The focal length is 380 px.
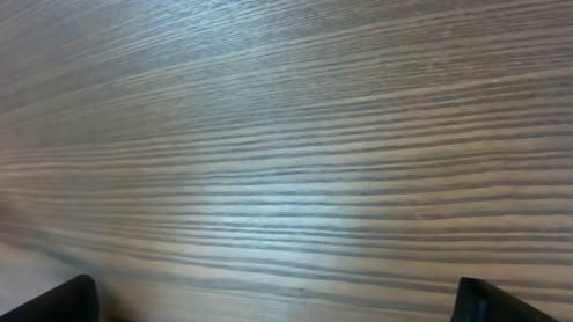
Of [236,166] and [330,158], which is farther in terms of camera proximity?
[236,166]

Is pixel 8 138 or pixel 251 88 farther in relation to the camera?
pixel 8 138

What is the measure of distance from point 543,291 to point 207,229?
8.70 inches

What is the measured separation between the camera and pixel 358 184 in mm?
221

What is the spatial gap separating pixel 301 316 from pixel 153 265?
14.8 centimetres

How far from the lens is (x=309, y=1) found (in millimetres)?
188

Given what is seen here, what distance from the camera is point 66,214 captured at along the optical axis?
0.373 m

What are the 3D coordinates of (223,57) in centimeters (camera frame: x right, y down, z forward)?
(-3.7, -6.1, 22.2)

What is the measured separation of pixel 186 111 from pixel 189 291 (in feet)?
0.584

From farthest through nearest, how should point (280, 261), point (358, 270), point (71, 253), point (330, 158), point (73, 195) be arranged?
point (71, 253) > point (73, 195) > point (280, 261) > point (358, 270) > point (330, 158)

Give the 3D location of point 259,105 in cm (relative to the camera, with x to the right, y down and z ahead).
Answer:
(-1.6, -3.3, 22.6)

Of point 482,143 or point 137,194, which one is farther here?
point 137,194

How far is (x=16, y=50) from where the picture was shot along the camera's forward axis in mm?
297

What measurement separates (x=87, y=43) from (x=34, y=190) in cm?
20.1

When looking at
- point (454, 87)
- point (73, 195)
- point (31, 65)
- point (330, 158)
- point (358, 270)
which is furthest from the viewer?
point (73, 195)

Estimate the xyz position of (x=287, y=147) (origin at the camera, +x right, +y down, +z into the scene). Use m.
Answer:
(0.001, -0.008, 0.230)

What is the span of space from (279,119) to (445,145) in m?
0.093

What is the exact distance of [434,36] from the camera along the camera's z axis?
0.563ft

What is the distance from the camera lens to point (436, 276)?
0.226 meters

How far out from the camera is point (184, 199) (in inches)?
11.41

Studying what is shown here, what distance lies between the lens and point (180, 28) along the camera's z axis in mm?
226

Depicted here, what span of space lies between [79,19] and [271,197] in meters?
0.181

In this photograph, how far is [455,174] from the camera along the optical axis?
0.640 ft
